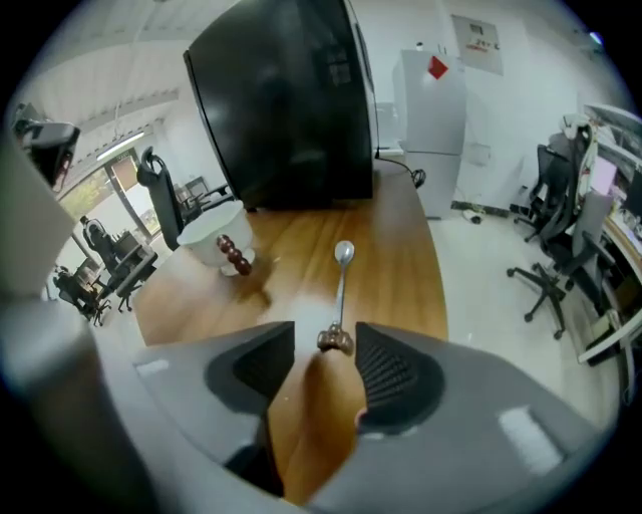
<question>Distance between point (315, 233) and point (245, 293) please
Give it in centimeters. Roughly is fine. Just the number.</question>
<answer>15</answer>
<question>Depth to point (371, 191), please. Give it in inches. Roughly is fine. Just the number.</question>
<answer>10</answer>
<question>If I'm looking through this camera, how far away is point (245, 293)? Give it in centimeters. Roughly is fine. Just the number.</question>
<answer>19</answer>
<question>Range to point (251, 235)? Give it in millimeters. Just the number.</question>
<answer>214</answer>
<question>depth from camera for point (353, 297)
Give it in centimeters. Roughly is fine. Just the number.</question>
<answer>15</answer>
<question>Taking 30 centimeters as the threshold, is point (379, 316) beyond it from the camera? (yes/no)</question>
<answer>no</answer>
